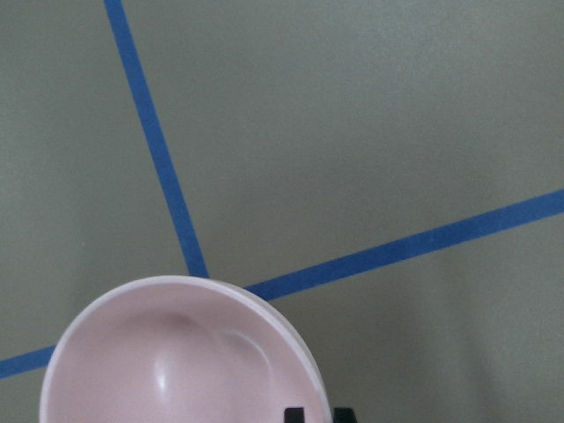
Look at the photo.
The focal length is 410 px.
At what distance from the camera does pixel (x=523, y=334) appear? (Unit: metres) -> ~0.184 m
Please report the distance between the lens and pixel (x=475, y=311). (Unit: metres) -> ~0.189 m
distance camera pixel (x=34, y=334)
(Unit: metres) -> ~0.237 m
What's the range from the camera to pixel (x=243, y=345)? (Unit: metres) -> ~0.194 m
depth from camera for pixel (x=523, y=307)
(Unit: metres) -> ~0.185 m
How far into the scene is pixel (x=498, y=41), counting from the camera? (Unit: metres) -> ~0.189 m
